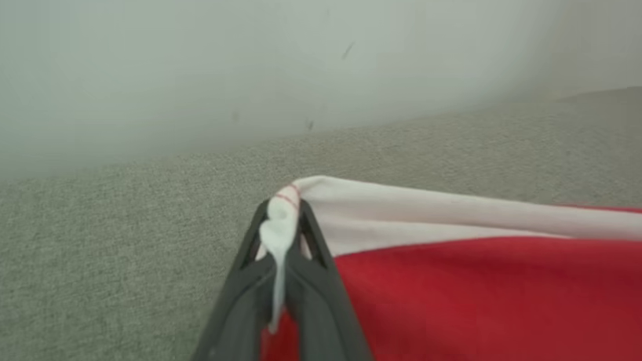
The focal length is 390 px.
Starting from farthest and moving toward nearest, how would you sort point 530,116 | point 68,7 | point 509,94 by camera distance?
point 509,94 > point 530,116 > point 68,7

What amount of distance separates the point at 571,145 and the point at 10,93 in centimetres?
39.0

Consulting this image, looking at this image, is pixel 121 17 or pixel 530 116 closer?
pixel 121 17

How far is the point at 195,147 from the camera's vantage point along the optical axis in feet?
1.057

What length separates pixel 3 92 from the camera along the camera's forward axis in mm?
224

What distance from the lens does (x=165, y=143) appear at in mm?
307

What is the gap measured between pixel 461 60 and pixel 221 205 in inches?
13.78

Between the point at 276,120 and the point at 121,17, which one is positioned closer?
the point at 121,17

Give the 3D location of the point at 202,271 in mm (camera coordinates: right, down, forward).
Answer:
(-40, 31, 127)

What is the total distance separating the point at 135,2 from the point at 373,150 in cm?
17.8

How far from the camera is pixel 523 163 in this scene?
0.860ft

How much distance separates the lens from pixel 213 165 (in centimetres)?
18.2

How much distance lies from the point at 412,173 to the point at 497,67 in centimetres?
29.9

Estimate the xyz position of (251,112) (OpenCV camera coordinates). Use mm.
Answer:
(-61, -58, 331)

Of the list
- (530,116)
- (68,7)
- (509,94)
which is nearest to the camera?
(68,7)

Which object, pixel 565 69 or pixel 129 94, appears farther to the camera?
pixel 565 69

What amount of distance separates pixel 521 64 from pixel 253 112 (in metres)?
0.326

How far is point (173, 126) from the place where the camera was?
0.302 m

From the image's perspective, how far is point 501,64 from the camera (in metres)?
0.452

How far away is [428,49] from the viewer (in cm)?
39.0

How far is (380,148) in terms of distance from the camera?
239 millimetres

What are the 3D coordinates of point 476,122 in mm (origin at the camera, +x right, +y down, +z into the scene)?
(116, -44, 307)

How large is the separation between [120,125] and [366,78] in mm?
226
